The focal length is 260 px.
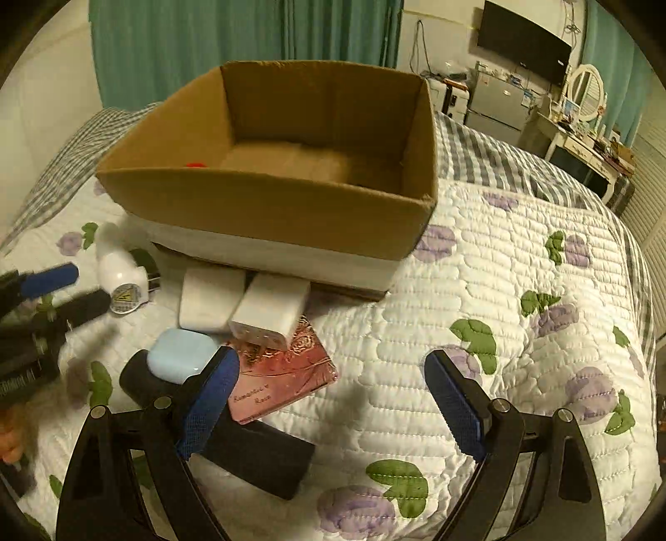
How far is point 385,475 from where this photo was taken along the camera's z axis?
0.116m

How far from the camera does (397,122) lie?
219 millimetres

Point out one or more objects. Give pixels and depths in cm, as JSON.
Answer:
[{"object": "pink box", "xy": [287, 375], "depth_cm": 14.0}]

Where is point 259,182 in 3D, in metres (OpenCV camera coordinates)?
(-0.028, -0.037, 0.092)

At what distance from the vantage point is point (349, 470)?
0.119 m

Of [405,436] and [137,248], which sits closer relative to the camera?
[405,436]

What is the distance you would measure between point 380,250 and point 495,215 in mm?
181

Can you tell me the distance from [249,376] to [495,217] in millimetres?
258

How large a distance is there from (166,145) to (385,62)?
202.1 cm

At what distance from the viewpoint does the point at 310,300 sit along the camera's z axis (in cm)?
18.4

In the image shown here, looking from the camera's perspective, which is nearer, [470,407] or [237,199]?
[470,407]

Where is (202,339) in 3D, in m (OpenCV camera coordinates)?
(-0.092, 0.042, 0.161)

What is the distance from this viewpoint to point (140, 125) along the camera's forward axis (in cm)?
13.2

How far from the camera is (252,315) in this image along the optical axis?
5.82 inches

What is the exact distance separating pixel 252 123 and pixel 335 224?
0.774 feet

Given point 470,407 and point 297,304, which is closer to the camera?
point 470,407

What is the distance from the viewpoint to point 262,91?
0.211 m

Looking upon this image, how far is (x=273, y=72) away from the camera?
0.625 ft
